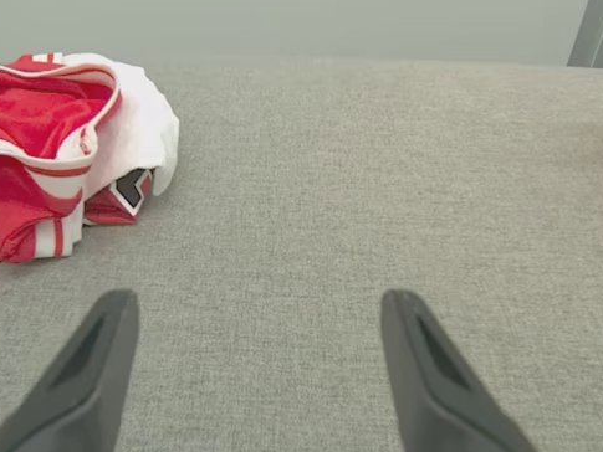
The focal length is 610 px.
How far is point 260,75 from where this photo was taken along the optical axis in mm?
432

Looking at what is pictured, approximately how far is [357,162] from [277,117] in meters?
0.069

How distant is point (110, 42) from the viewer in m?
0.777

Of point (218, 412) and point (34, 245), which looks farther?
point (34, 245)

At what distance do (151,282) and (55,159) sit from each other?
6.3 cm

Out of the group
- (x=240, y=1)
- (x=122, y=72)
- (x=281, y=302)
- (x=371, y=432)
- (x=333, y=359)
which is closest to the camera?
(x=371, y=432)

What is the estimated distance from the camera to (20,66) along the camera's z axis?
310 millimetres

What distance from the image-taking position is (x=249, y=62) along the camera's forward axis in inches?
17.92

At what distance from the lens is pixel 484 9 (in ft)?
2.535

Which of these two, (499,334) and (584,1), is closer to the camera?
(499,334)

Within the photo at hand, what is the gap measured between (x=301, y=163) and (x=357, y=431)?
162 mm

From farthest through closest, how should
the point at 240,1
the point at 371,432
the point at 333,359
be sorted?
the point at 240,1
the point at 333,359
the point at 371,432

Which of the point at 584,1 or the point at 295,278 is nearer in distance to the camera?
the point at 295,278

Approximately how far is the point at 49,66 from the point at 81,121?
0.060 metres

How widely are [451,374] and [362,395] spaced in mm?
130

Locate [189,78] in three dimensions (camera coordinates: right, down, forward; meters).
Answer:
(-0.077, -0.102, 0.425)

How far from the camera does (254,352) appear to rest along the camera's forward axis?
0.225 m

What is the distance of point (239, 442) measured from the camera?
198mm

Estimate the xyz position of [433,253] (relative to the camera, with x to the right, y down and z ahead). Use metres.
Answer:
(0.057, 0.013, 0.272)

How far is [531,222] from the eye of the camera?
294mm

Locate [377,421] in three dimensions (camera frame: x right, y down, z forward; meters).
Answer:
(0.026, 0.067, 0.207)

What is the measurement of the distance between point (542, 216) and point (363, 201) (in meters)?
0.083

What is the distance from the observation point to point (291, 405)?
20.9cm
